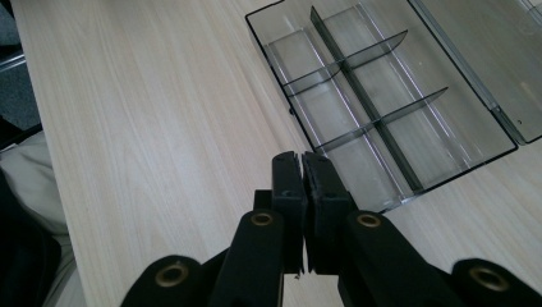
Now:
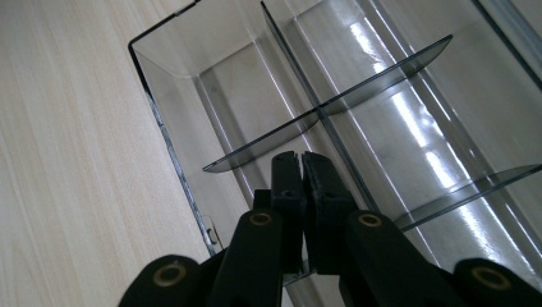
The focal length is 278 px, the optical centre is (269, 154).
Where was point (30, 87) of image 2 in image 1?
[138, 47]
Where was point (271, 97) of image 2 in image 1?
[309, 60]
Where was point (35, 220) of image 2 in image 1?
[140, 131]
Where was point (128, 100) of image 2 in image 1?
[214, 58]
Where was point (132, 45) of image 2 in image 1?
[247, 17]
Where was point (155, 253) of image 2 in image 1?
[232, 149]
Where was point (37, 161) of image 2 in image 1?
[143, 93]
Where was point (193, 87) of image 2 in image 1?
[260, 53]
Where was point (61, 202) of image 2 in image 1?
[162, 119]
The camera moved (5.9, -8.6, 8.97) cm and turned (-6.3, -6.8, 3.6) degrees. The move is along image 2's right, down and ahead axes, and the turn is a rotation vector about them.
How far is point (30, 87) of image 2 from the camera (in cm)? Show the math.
In image 1: (138, 47)
Lens distortion: small
With the camera's turn undone = (138, 47) rotated by (6.3, 6.8, -3.6) degrees = (164, 24)
Shift in x = 164 − 30 = 134 px
Pixels from centre = 164 − 269 = -105 px
Depth = (focal length × move right − pixels from centre × move ahead) ÷ shift = (278 × 5.9 − (-105) × 8.97) ÷ 134 = (1640.2 − (-941.85)) ÷ 134 = 2582.05 ÷ 134 = 19.3 cm
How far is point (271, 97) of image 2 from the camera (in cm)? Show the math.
In image 1: (309, 60)
Lens distortion: small
With the camera's turn undone = (309, 60) rotated by (6.3, 6.8, -3.6) degrees = (339, 18)
Shift in y = 18 − 97 = -79 px
Pixels from centre = 18 − 154 = -136 px
Depth = (focal length × move down − pixels from centre × move ahead) ÷ shift = (278 × (-8.6) − (-136) × 8.97) ÷ (-79) = (-2390.8 − (-1219.92)) ÷ (-79) = -1170.88 ÷ (-79) = 14.8 cm
